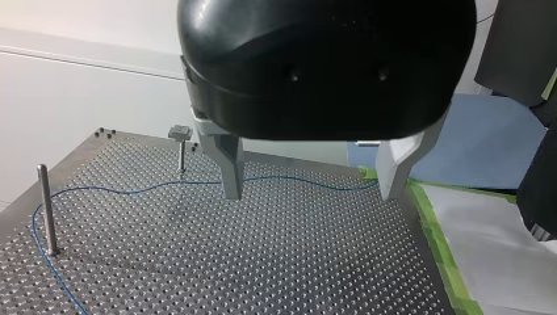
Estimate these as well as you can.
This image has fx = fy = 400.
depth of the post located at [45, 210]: 59 cm.
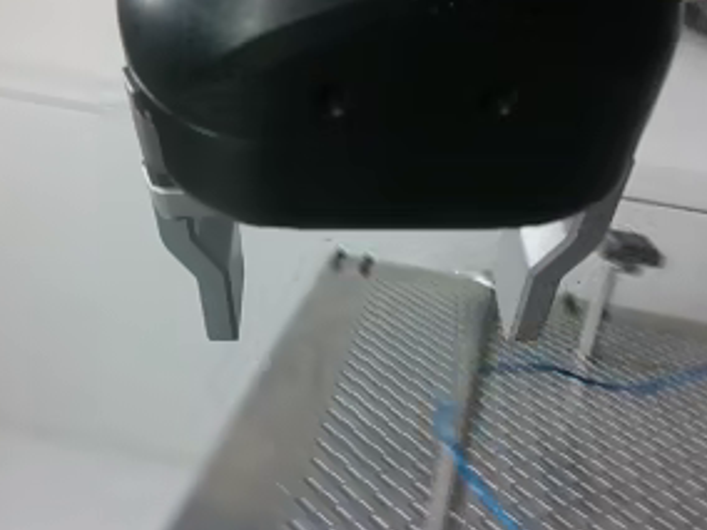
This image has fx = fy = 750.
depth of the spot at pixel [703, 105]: 140 cm.
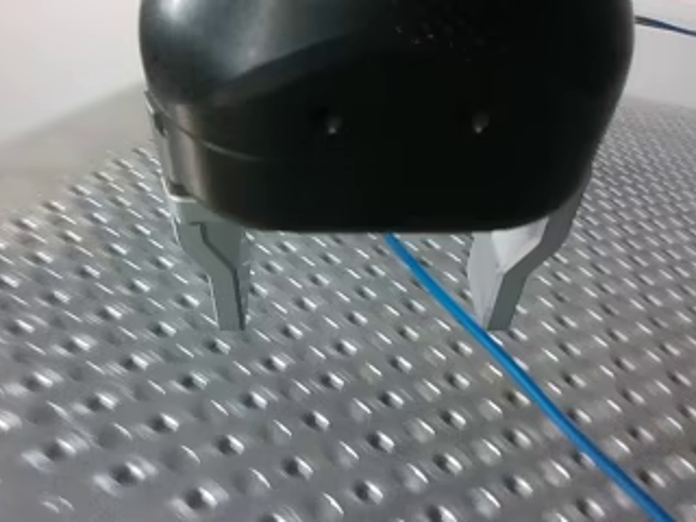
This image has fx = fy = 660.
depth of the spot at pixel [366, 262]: 29 cm.
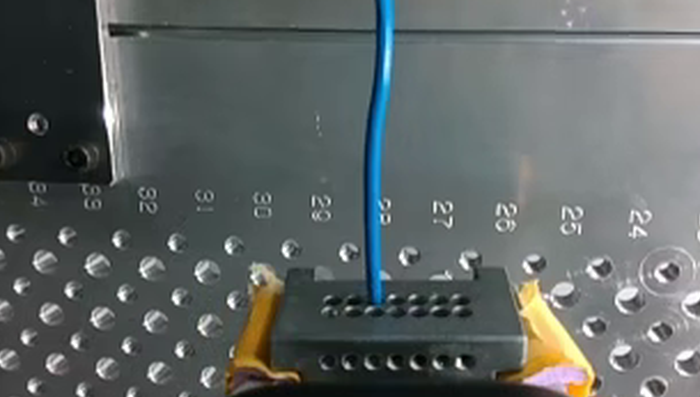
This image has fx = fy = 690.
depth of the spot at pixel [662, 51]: 20 cm.
